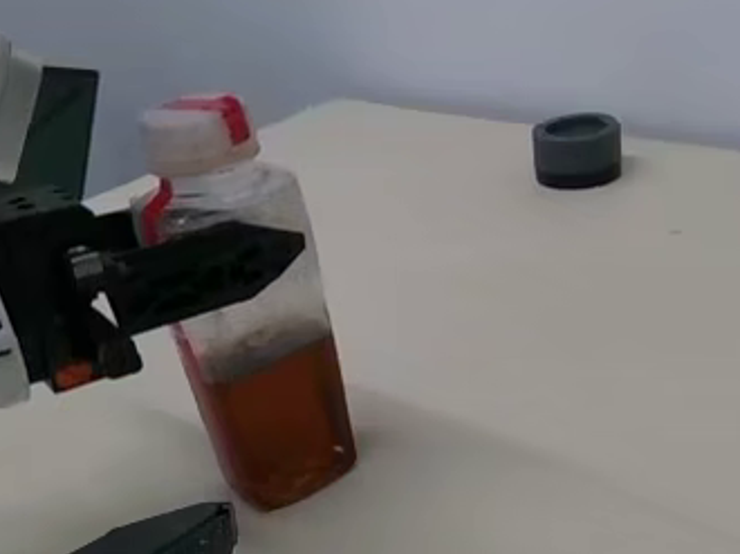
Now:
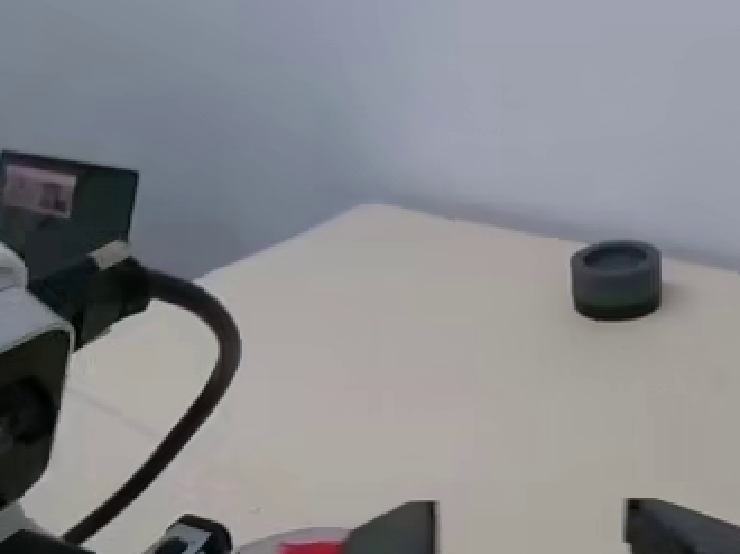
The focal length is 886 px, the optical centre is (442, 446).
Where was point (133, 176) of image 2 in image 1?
[93, 76]
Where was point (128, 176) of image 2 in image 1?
[89, 76]
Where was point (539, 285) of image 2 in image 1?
[503, 163]
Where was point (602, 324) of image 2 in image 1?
[563, 192]
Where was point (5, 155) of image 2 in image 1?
out of view
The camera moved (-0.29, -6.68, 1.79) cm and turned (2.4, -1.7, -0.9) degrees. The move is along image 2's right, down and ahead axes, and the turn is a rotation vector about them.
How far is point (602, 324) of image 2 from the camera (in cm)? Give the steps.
In image 1: (563, 192)
Lens distortion: small
Corrected for the turn = (563, 192) rotated by (-2.4, 1.7, 0.9) degrees = (592, 233)
Disparity in y = 233 − 324 = -91 px
Pixels from centre = 233 − 446 = -213 px
Depth = (focal length × move down − pixels from centre × move ahead) / disparity = (886 × (-6.68) − (-213) × 1.79) / (-91) = (-5918.48 − (-381.27)) / (-91) = -5537.21 / (-91) = 60.8 cm
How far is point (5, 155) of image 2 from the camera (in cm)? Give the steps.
In image 1: out of view, so can't triangulate
Estimated depth ≈ 98.1 cm
